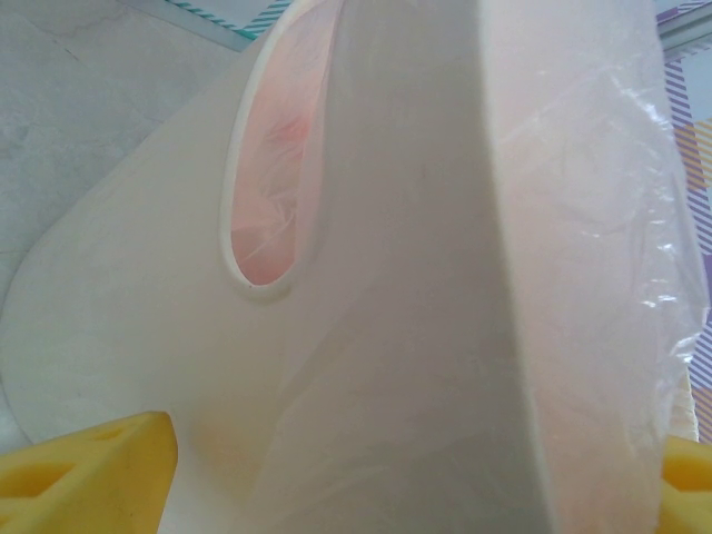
depth of point column 33, row 464
Roughly is fine. Say it as you would aloud.
Sixty-nine millimetres
point column 149, row 508 further than 45 millimetres from cam
Yes
Distance between point column 33, row 464 and point column 169, row 49 please
Roughly is fine. Say it as you would aloud.
Three hundred seventy-four millimetres
Let me know the depth of point column 110, row 18. Roughly is fine. Say it as you would aloud.
Three hundred twenty-six millimetres
what is distance of point column 23, row 127 to the camera
Roughly is fine. Say it as you would aloud.
Two hundred seventy millimetres
Which object, point column 302, row 355 or point column 169, row 49, has more distance to the camera?
Point column 169, row 49
Is point column 228, row 432 in excess of 39 millimetres from the lens?
Yes
